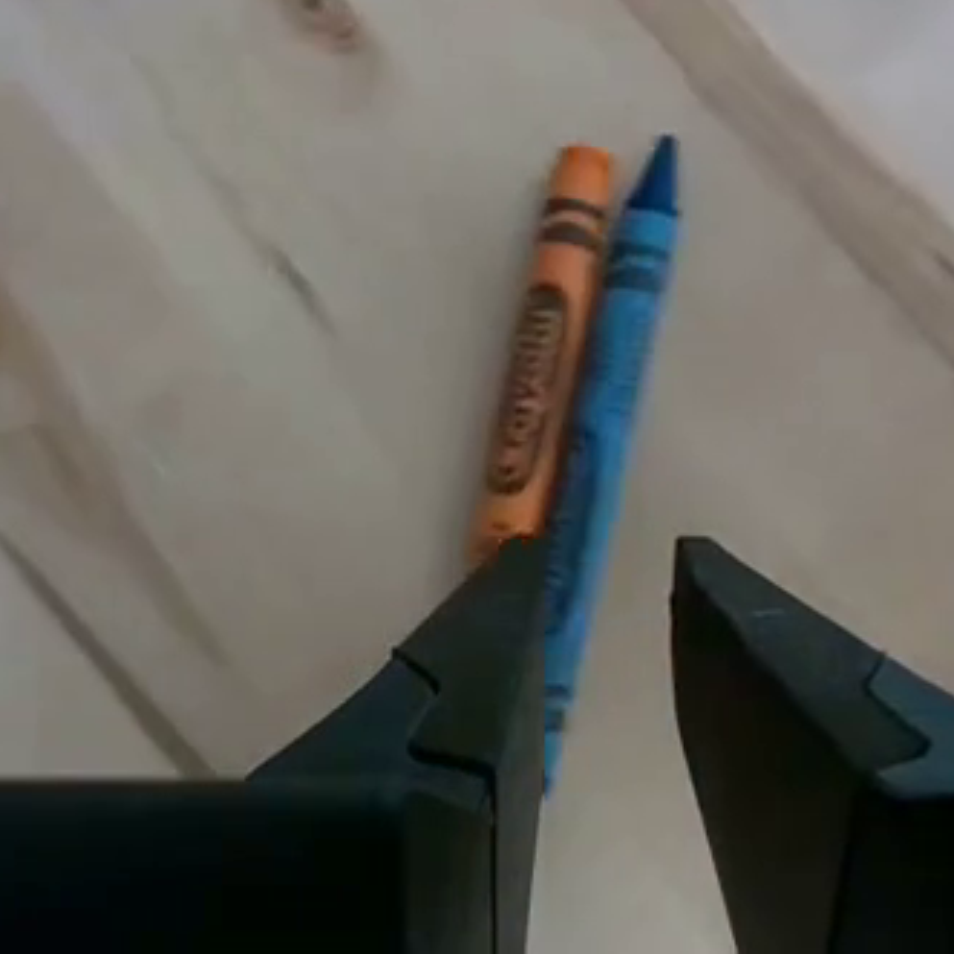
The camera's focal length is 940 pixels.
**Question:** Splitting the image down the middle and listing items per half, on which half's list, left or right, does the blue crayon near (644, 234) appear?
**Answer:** Right

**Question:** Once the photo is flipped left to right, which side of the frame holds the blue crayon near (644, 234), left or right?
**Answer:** Left

